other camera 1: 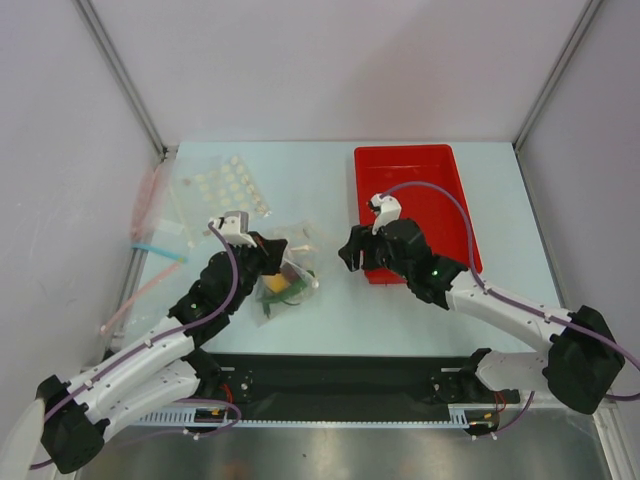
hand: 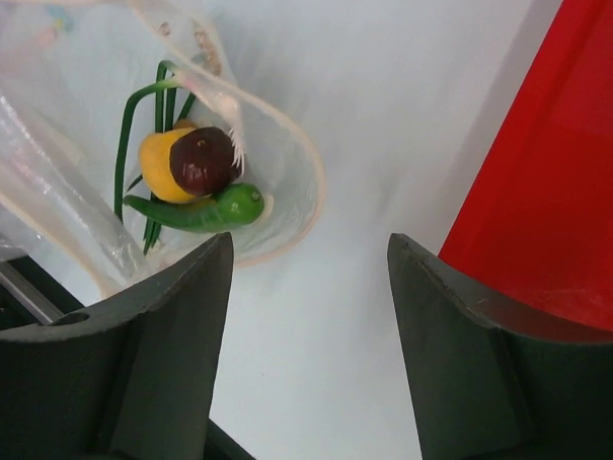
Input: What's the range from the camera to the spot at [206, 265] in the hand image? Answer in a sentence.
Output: I'd say 0.122 m.
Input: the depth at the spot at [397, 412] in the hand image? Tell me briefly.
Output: 0.306 m.
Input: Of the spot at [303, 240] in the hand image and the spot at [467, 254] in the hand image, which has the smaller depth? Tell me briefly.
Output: the spot at [467, 254] in the hand image
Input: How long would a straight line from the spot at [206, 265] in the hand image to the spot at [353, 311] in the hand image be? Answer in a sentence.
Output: The distance is about 0.226 m.
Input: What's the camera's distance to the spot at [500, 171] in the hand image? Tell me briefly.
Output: Looks like 0.291 m.
